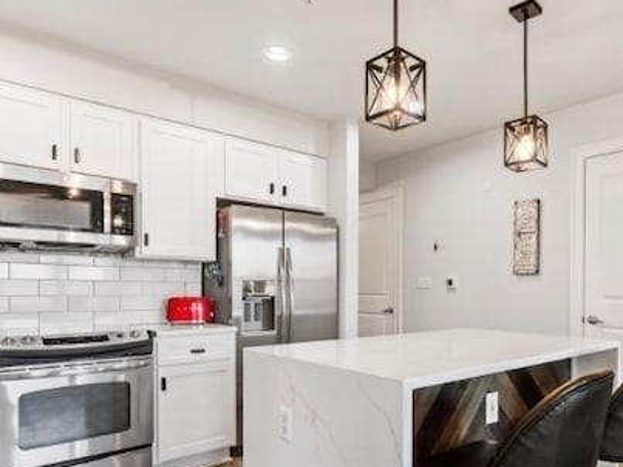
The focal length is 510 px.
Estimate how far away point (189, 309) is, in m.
3.527
